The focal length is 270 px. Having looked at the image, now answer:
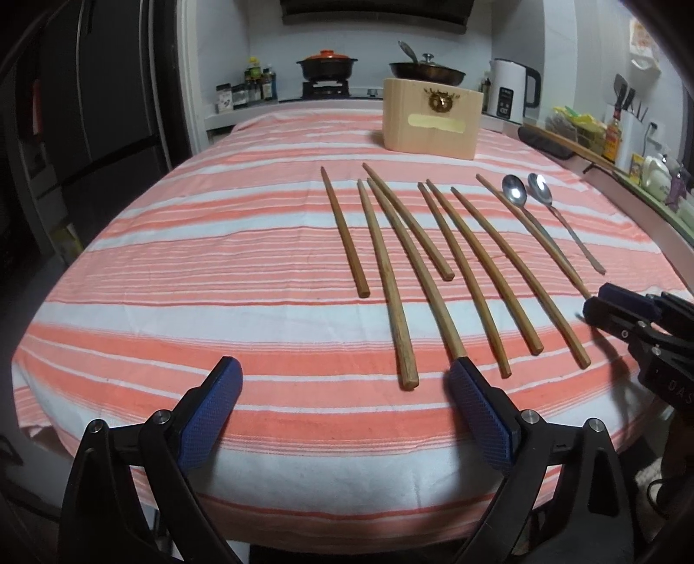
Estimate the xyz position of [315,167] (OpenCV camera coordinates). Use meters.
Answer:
(-0.038, -0.156, 0.323)

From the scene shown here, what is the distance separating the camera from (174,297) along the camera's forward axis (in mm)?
150

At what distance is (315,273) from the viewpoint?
165 millimetres

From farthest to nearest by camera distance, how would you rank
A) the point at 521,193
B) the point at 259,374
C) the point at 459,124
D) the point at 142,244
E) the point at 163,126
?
the point at 163,126 → the point at 459,124 → the point at 521,193 → the point at 142,244 → the point at 259,374

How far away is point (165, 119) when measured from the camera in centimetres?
61.8

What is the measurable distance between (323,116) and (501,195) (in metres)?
0.61

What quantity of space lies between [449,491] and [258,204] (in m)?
0.27

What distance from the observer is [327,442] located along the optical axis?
0.296 ft

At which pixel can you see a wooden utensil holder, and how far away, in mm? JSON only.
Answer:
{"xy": [432, 119], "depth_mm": 347}

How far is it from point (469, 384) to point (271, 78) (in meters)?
1.43

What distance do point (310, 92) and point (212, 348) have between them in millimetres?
1079

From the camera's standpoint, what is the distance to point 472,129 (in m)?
0.35

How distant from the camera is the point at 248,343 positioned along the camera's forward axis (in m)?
0.13

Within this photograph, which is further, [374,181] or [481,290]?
[374,181]

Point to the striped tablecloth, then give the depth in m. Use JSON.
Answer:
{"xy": [217, 269], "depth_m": 0.170}

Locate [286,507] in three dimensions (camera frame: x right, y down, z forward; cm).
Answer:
(-2.1, 8.1, 7.2)

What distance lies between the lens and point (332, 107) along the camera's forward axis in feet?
2.28

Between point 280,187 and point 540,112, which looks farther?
point 540,112

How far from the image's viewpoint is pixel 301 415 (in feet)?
0.32
